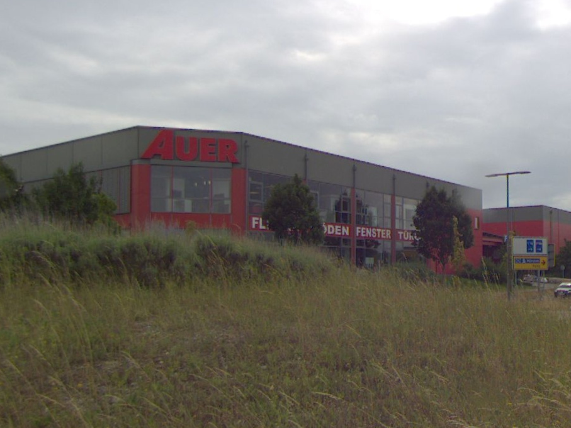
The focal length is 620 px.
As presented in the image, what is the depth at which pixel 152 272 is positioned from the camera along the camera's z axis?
918 cm

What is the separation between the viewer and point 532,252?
29.5 metres

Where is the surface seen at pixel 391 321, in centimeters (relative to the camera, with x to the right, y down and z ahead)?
(127, 125, 736)

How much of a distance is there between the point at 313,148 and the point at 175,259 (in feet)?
153

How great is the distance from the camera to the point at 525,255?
29342 mm

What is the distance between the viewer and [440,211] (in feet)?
202

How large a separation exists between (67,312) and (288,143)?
47.3m

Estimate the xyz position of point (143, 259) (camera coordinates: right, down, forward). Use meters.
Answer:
(-1.87, 0.60, 9.03)

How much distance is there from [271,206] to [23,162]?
2758cm

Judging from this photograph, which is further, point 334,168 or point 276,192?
point 334,168

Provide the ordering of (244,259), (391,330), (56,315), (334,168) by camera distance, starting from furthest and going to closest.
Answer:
(334,168) → (244,259) → (391,330) → (56,315)

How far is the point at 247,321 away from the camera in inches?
266

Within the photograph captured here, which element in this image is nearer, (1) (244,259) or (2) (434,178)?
(1) (244,259)

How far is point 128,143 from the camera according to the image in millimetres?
49221

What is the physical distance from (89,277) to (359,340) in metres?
3.78

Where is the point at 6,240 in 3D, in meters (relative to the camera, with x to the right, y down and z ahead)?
(-3.38, 0.33, 8.61)

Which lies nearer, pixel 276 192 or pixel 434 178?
pixel 276 192

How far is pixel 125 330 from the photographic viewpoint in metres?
6.35

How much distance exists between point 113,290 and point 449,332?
399cm

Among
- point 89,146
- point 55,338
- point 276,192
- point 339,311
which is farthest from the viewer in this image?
point 89,146

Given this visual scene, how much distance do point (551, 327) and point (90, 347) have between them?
6.81 m

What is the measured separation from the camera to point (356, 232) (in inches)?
2331

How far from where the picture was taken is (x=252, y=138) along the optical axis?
166 ft
